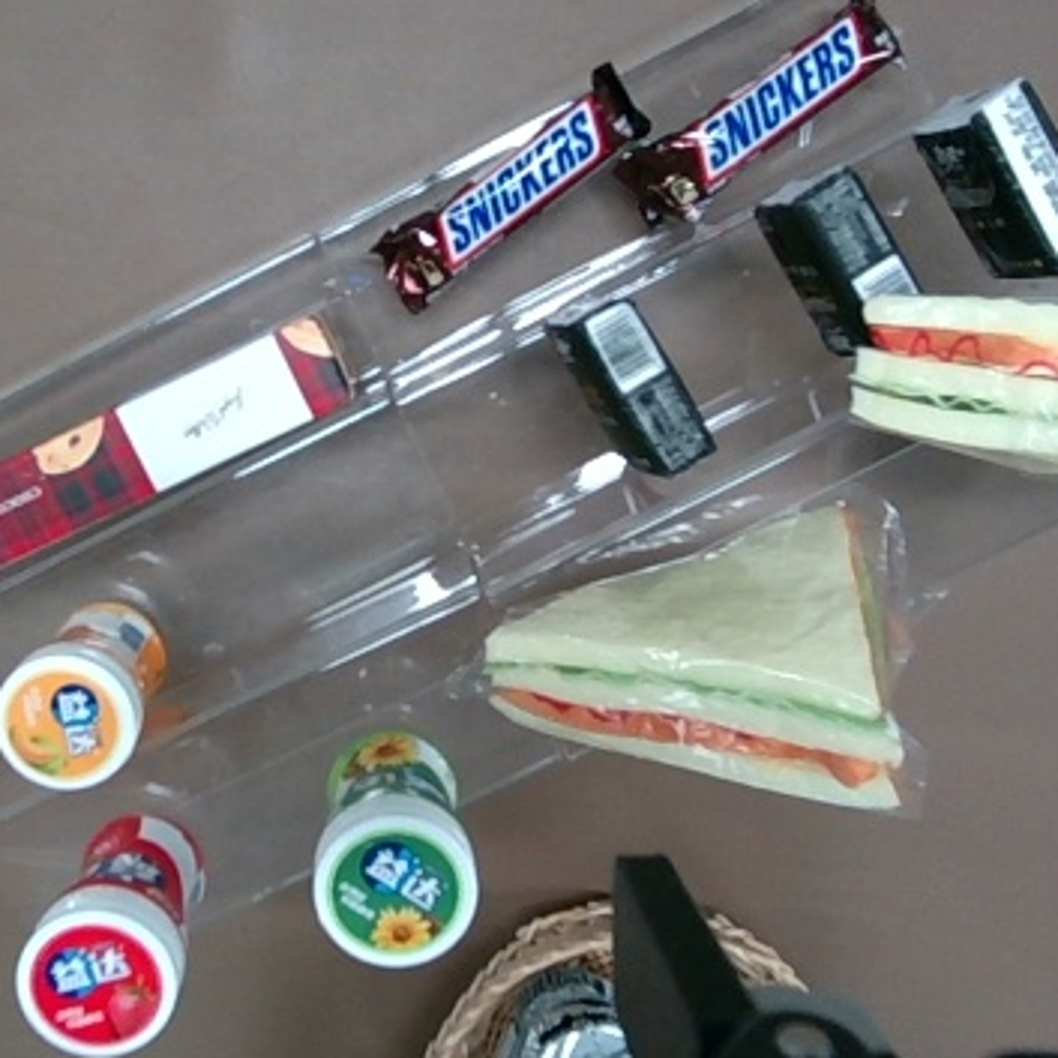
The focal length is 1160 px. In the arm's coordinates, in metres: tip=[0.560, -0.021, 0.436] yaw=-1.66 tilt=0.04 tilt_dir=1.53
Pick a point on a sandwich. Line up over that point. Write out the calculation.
Sandwich: pixel (729, 663)
Going straight down, the gripper lands at: (379, 463)
Offset right in the picture ≈ 0.120 m
Offset up in the picture ≈ -0.041 m
Picture right, in the arm's axes = (cos(yaw), sin(yaw)) = (cos(-1.66), sin(-1.66)) = (-0.089, -0.996)
Picture up, in the arm's axes = (-sin(yaw), cos(yaw)) = (0.996, -0.089)
Move = offset right × picture right + offset up × picture up = 0.120 × (-0.089, -0.996) + (-0.041) × (0.996, -0.089) = (-0.052, -0.116) m
Goal = tip + move = (0.560, -0.021) + (-0.052, -0.116) = (0.508, -0.137) m
Length of the move = √((-0.052)² + (-0.116)²) = 0.127 m
Lined up before the move (within 0.02 m)? 0.127 ≥ 0.02, so no
